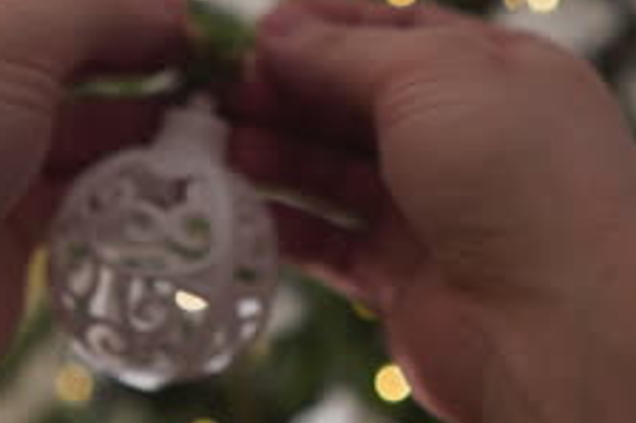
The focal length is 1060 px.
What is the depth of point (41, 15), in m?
0.30
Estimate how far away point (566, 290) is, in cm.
27.3
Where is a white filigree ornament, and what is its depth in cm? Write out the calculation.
Location: (163, 259)
Edges: (137, 387), (197, 103)
Size in pixels = √((197 − 137)² + (387 − 103)²) = 290 px
Actual size ≈ 7.8 cm
Depth = focal length × actual size ÷ size in pixels = 1060 × 7.8 ÷ 290 = 28.5 cm
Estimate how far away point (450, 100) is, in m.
0.29
